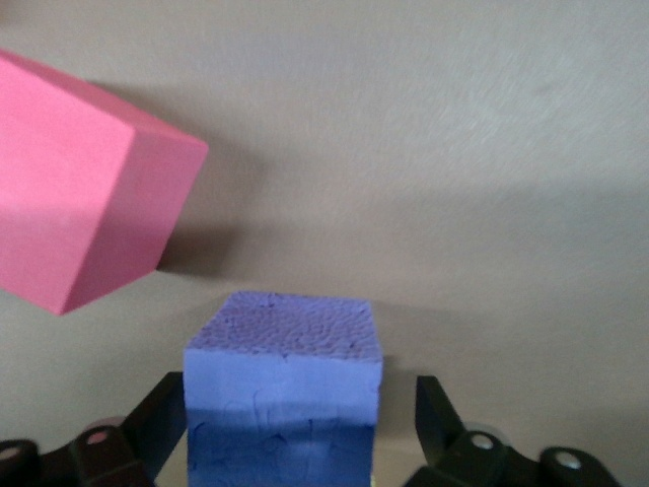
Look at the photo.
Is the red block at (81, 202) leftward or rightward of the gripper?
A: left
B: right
A
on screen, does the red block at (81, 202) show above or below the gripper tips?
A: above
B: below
A
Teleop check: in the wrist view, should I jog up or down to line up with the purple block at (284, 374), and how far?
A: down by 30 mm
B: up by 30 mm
B
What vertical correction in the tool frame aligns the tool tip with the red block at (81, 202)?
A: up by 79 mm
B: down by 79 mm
A
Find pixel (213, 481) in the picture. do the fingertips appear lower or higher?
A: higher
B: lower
A
